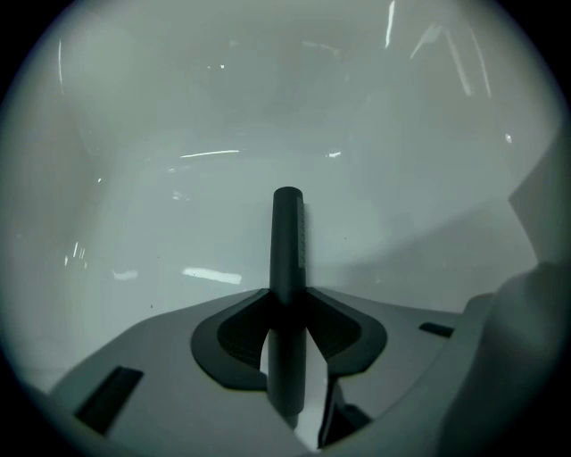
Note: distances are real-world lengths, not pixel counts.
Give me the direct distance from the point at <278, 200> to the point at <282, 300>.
8.2 cm
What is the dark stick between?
It is between the two dark tips of the gripper.
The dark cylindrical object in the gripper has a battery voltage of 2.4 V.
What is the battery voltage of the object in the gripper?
2.4 V
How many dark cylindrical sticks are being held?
Just one
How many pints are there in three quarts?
There are six pints in three quarts.
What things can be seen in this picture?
A dark cylindrical stick, a grey gripper with dark tips, and a shiny pale surface are in view.
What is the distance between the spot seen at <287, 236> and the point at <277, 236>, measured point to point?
0.8 cm
